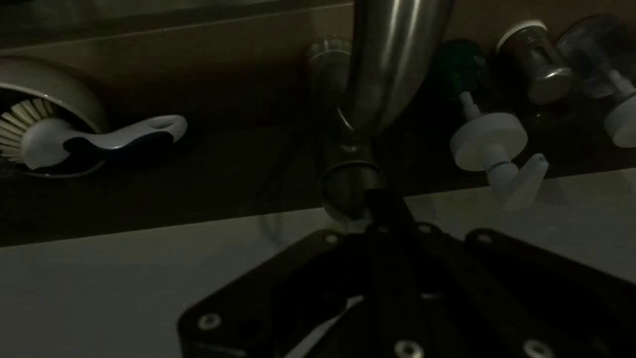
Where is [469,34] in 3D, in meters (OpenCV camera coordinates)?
(0.141, -0.138, 0.345)

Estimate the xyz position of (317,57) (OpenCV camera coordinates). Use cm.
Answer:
(-0.2, -11.0, 32.7)

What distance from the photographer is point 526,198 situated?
0.27 m

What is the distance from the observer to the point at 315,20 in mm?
317

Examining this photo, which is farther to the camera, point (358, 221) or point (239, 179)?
point (239, 179)

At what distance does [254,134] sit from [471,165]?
9.07 inches

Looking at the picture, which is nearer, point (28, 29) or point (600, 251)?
point (28, 29)

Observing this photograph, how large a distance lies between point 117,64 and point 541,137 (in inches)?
16.71

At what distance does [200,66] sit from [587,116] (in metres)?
0.38

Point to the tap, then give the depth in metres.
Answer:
(382, 94), 0.152 metres

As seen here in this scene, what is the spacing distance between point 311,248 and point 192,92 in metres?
0.30

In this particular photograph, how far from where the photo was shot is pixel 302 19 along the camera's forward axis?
314 millimetres

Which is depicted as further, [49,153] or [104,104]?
[104,104]

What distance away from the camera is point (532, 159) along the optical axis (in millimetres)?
243

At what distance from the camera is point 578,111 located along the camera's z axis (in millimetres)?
368

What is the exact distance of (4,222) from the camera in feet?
1.27

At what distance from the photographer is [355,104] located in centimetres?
17.2

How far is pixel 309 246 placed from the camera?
0.12 meters
